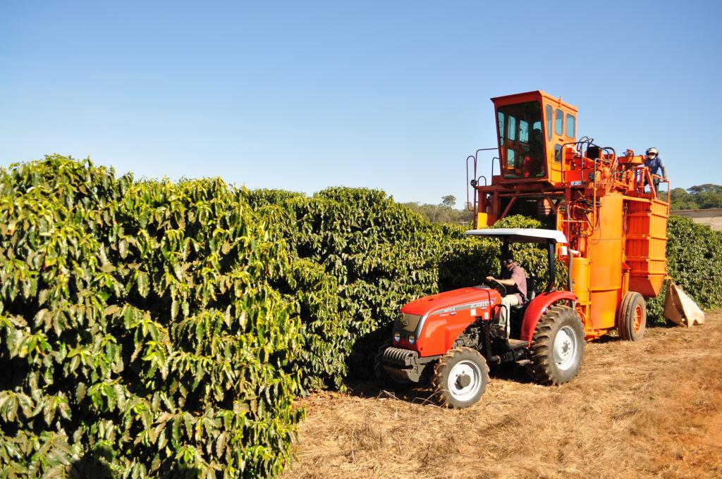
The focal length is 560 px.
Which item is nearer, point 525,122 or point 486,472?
point 486,472

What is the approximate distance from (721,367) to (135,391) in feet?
26.2

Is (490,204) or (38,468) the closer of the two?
(38,468)

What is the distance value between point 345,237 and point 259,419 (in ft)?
11.8

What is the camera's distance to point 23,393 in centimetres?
343

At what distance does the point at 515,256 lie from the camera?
29.0 ft

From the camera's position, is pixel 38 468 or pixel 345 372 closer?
pixel 38 468

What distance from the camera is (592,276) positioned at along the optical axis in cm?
950

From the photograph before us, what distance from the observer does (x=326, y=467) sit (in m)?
4.93

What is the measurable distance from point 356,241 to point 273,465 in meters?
3.72

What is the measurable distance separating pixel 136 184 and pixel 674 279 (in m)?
13.3

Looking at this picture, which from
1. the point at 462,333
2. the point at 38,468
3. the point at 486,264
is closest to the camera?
the point at 38,468

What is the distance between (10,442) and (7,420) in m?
0.15

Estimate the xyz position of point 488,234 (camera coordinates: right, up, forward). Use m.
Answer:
(1.71, 0.07, 7.53)

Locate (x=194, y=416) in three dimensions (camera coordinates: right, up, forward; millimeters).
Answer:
(-1180, -1260, 3977)

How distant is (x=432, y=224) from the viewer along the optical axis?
8562 mm

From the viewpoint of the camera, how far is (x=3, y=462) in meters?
3.39

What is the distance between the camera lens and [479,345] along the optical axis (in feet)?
23.2

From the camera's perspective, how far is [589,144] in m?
10.5

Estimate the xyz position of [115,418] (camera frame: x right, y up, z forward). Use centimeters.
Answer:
(-164, -120, 373)

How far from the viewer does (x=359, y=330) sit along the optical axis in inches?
290

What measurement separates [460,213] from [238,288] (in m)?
60.2

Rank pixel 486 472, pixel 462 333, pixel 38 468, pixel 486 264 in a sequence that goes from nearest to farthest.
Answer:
pixel 38 468 < pixel 486 472 < pixel 462 333 < pixel 486 264
